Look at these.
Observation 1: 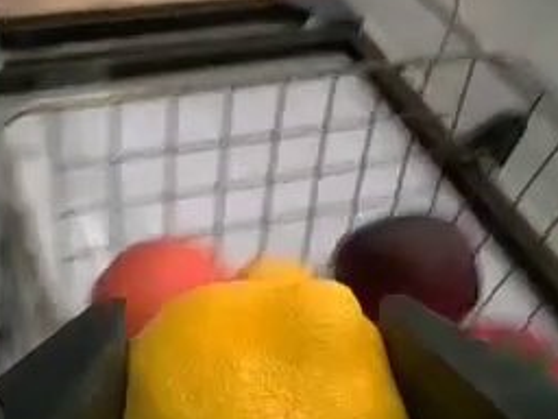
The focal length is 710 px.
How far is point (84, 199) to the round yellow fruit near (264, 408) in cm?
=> 38.5 cm.
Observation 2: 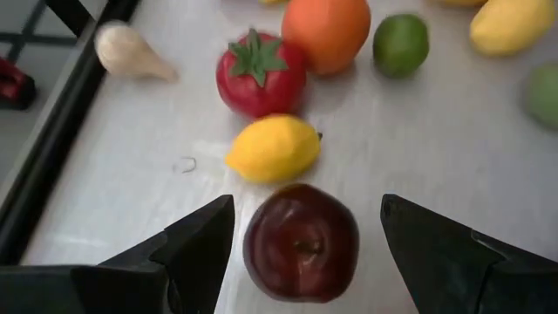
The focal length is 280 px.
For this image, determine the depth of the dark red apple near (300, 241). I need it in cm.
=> 14.2 cm.
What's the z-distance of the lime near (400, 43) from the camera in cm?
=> 23.3 cm.
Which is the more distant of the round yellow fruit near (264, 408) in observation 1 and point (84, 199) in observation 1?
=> Point (84, 199) in observation 1.
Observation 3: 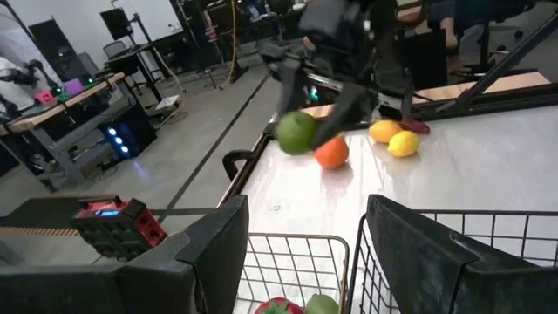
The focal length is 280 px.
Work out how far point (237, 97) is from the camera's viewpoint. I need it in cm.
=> 406.7 cm.
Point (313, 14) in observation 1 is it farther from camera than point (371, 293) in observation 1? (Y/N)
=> Y.
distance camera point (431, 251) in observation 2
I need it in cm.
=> 7.6 cm.
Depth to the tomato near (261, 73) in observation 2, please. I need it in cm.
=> 20.0 cm.
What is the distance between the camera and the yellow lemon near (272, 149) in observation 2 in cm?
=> 19.6 cm.
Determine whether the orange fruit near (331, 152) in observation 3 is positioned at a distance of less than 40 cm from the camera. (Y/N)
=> N.
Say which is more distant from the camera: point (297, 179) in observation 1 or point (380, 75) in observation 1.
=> Point (380, 75) in observation 1.
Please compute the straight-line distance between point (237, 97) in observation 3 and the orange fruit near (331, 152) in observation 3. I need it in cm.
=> 363.3 cm.
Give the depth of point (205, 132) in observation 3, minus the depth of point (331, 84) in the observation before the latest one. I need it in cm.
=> 314.4 cm.
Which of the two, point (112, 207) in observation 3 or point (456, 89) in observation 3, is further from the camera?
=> Point (112, 207) in observation 3.
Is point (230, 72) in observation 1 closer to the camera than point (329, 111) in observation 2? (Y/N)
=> N.
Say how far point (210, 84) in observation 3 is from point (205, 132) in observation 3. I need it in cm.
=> 198.6 cm.
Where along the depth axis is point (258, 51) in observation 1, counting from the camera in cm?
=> 59.7 cm.
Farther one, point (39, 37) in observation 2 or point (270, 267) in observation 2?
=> Point (39, 37) in observation 2.
